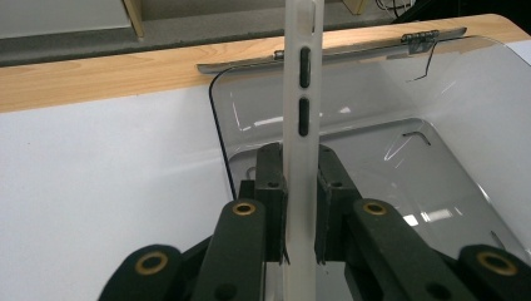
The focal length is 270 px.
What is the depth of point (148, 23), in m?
1.354
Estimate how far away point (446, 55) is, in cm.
22.2
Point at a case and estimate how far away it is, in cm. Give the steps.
Location: (302, 94)
Edge pixels: (283, 149), (318, 150)
Size in the image = sqrt((318 - 283)**2 + (150 - 149)**2) = 35 px
Physical size ~ 1.1 cm
Distance from the camera = focal length * physical size / size in the image = 270 * 1.1 / 35 = 8.5 cm
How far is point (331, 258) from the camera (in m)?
0.084
